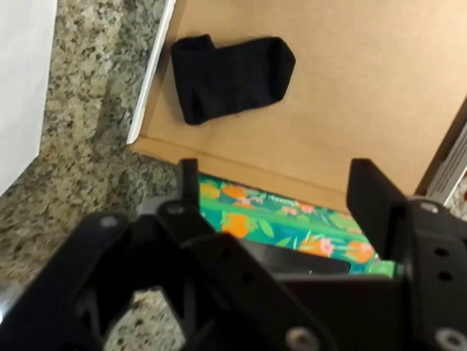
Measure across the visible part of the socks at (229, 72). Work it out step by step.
True span ≈ 14.2 cm
Edges: (175, 85), (294, 57)
Apparent span = √((294 - 175)² + (85 - 57)²) = 122 px
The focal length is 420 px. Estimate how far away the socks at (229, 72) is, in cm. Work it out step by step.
Distance = focal length · true span / apparent span = 420 · 14.2 / 122 = 48.9 cm
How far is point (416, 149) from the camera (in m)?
0.544
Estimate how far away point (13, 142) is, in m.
0.435
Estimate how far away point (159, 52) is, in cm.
48.0
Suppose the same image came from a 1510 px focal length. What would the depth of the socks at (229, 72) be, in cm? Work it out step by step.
Distance = focal length · true span / apparent span = 1510 · 14.2 / 122 = 175.8 cm
